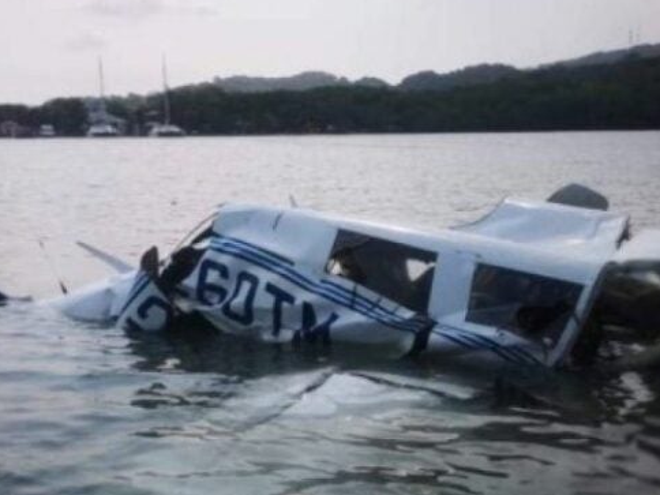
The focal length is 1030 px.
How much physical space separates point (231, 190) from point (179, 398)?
41.4 m

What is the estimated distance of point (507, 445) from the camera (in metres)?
9.77

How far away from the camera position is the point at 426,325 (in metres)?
12.6

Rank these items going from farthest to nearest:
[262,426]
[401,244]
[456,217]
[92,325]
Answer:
[456,217]
[92,325]
[401,244]
[262,426]

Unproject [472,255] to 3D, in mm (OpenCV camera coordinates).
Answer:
(1725, 99, 12507)

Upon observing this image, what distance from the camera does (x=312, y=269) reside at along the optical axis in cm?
1339

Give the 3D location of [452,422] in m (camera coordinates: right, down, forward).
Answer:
(1.24, 1.78, 10.52)

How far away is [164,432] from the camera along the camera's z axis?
1031 centimetres

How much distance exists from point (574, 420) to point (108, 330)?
24.7 ft

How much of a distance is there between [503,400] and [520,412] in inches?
15.8

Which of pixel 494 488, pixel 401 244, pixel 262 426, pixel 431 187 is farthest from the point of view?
pixel 431 187

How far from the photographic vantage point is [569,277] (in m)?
11.7

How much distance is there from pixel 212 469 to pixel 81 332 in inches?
269

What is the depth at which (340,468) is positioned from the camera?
359 inches

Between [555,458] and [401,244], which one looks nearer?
[555,458]

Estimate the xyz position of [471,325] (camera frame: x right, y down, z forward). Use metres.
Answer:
(1.69, 0.93, 12.36)

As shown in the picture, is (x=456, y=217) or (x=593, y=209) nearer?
(x=593, y=209)

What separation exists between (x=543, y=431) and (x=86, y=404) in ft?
16.4

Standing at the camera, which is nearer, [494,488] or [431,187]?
[494,488]

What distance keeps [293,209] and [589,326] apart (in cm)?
428

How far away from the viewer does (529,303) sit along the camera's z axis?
1211cm

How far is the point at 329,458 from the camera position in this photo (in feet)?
30.7

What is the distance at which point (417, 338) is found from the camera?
495 inches
